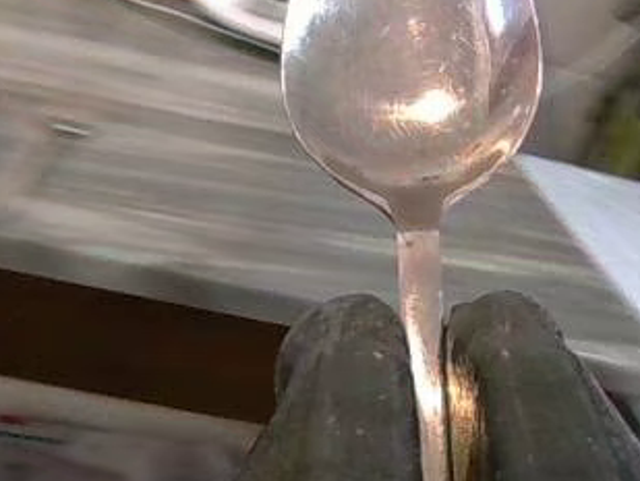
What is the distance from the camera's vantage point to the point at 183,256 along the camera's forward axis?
0.363 m

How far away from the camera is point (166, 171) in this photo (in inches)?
17.47

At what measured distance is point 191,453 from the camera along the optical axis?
0.925 meters

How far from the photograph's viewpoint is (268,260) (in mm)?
379

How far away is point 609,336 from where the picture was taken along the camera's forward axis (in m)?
0.402

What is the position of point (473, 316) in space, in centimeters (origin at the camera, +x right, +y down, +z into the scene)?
(1.7, 0.8, 9.2)

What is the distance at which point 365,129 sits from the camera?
12.1 centimetres

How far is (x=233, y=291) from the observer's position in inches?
14.01

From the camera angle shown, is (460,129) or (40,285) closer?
(460,129)

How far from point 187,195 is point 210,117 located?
0.444ft

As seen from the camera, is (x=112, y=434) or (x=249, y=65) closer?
(x=249, y=65)

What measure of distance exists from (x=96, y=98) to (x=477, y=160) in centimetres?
43.6

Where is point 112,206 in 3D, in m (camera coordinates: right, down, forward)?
(-0.096, -0.016, 0.389)

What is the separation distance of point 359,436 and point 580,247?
1.555 feet

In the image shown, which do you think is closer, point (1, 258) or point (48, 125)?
point (1, 258)

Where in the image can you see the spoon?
(415, 21)

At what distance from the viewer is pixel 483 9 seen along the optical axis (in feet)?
0.400
